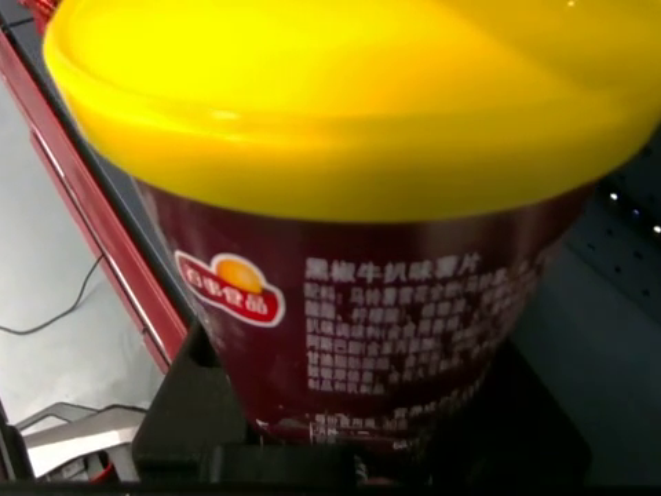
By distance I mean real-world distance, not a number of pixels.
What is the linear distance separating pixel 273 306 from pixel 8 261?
1.535m

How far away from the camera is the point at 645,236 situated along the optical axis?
13.99 inches

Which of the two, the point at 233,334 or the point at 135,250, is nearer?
the point at 233,334

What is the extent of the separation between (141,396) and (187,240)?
1.270 metres

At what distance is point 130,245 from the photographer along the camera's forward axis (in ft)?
1.173

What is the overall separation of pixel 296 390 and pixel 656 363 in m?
0.405

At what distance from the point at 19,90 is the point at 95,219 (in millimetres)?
198

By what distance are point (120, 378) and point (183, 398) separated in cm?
125.9

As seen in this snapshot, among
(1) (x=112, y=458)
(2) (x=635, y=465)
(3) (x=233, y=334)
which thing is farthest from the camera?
(1) (x=112, y=458)

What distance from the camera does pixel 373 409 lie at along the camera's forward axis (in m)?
0.066

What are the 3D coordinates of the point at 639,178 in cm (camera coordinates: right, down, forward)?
(22.4, -5.1, 34.3)

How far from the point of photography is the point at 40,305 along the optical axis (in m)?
1.215

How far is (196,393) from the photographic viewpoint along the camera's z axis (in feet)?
0.265

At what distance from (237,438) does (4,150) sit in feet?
5.770

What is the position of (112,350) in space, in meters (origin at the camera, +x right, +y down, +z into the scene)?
(-0.605, 0.285, 1.199)

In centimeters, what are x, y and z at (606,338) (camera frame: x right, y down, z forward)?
(21.9, 7.2, 37.5)

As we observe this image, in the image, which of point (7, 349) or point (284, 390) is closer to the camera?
point (284, 390)

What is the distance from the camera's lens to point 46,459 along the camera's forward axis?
87.5 centimetres

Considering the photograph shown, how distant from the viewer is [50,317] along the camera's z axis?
1.201m

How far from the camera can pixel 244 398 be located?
73 mm

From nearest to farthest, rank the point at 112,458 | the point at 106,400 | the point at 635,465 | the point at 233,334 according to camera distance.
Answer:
the point at 233,334, the point at 635,465, the point at 112,458, the point at 106,400

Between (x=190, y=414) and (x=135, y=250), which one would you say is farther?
(x=135, y=250)

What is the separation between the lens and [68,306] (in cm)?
121.8
